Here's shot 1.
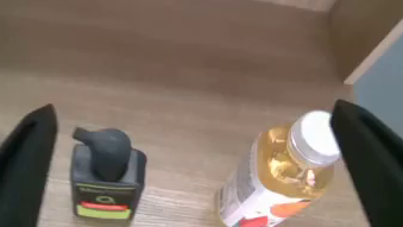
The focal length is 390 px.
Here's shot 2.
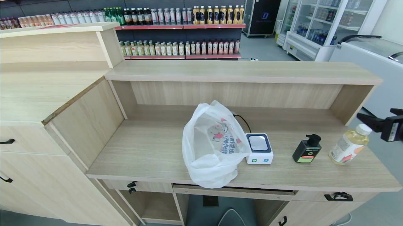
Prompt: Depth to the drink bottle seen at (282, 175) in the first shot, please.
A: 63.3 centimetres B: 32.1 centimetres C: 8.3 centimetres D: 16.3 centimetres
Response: B

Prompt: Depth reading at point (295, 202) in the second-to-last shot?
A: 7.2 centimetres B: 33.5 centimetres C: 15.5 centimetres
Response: B

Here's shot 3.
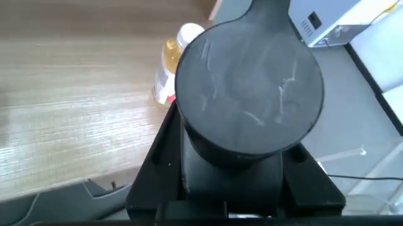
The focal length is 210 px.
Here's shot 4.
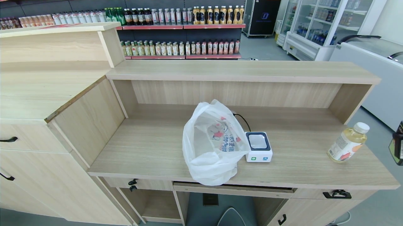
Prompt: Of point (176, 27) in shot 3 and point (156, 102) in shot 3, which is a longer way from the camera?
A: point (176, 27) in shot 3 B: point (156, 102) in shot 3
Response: A

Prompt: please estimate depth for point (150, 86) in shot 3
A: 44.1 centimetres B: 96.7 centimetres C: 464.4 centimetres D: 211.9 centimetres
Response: A

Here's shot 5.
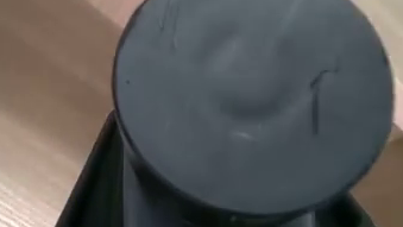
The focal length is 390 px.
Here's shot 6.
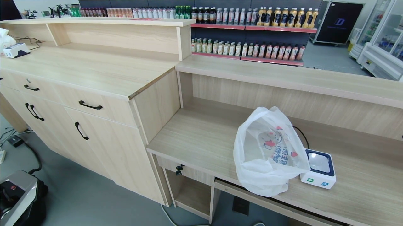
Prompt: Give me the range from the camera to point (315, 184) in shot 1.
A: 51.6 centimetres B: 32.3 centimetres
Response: B

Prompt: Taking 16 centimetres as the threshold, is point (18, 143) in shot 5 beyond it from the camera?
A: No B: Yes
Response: B

